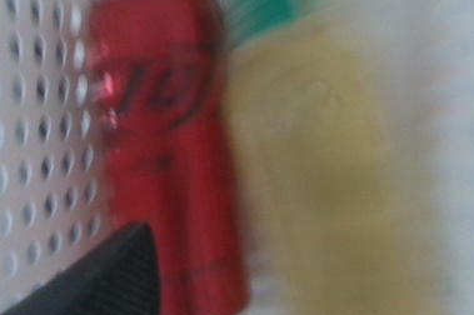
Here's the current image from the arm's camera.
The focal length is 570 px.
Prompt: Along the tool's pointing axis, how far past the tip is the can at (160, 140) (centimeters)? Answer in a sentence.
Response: Projected onto the approach axis, the distance from the fingertips to the can at (160, 140) comes to 10.6cm.

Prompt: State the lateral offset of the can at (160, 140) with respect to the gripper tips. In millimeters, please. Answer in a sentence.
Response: The side offset from the fingertips to the can at (160, 140) works out to 63mm to the left.

